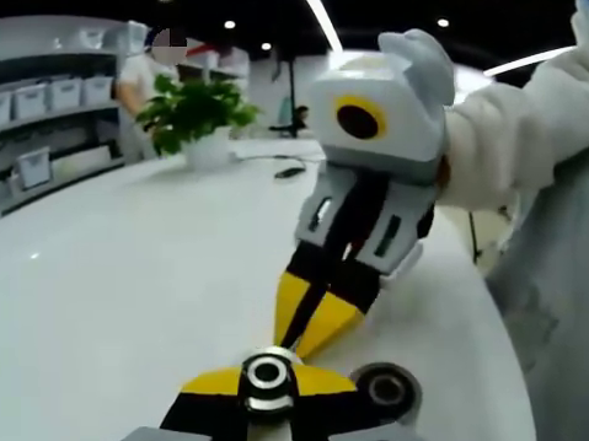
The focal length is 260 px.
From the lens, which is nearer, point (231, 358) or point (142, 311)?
point (231, 358)

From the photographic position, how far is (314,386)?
8.3cm

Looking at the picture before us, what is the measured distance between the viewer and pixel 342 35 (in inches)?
148.69

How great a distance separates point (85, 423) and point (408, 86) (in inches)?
9.62

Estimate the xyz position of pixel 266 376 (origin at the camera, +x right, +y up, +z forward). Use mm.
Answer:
(-12, -76, 111)

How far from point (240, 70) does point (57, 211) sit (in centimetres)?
409.7

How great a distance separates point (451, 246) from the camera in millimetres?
294

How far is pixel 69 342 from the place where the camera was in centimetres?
12.6

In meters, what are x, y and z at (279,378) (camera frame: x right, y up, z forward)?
(-0.005, -0.073, 0.105)

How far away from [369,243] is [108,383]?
17.8 centimetres

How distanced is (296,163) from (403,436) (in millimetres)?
782

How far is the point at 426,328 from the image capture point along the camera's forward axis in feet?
0.55

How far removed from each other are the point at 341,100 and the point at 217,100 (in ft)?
2.00

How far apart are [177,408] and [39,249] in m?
0.41

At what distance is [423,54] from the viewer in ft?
0.34

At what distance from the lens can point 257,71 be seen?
4.00 meters

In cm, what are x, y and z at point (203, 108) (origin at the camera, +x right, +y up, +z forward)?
(-23.4, 30.6, 62.7)

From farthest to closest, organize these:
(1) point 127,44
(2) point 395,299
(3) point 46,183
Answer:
(1) point 127,44
(3) point 46,183
(2) point 395,299

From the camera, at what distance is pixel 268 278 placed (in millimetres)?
227

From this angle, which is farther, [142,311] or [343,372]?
[142,311]

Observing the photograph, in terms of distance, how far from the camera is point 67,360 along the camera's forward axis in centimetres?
11.0

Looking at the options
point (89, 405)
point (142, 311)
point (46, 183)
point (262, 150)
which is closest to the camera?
point (89, 405)

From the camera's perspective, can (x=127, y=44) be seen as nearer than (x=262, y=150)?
No
